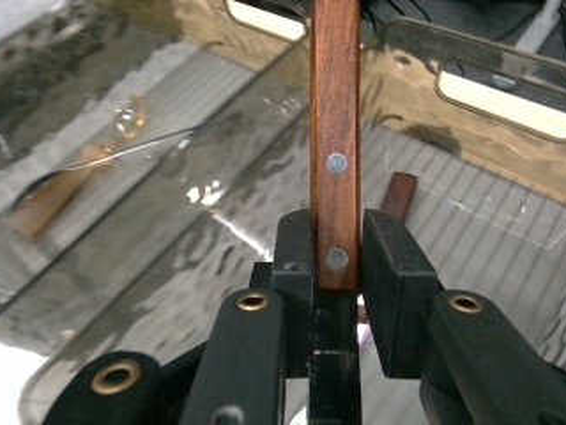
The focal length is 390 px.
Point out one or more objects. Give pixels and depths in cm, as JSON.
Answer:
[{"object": "spoon-like utensil", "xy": [103, 160], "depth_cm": 30.1}]

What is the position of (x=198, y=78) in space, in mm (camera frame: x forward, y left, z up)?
(336, 73, 116)

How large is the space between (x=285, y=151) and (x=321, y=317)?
0.128 metres

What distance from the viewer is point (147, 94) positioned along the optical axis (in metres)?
0.334

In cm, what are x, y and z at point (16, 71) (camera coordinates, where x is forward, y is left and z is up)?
(29.5, 19.9, 10.6)

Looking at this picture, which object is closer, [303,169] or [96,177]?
[303,169]

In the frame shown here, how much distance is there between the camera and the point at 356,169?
0.092 metres

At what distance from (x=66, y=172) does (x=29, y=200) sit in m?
0.030

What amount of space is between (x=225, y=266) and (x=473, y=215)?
0.149m

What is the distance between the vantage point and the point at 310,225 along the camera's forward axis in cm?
9.0

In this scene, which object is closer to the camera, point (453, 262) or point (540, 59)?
point (540, 59)

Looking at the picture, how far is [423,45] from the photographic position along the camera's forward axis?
221 millimetres

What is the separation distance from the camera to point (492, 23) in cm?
131.3

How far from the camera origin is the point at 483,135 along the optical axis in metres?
0.234

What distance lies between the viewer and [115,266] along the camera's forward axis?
7.72 inches

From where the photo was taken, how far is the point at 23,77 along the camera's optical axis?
301 mm

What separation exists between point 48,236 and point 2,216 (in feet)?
0.159

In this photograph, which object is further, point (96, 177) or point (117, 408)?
point (96, 177)
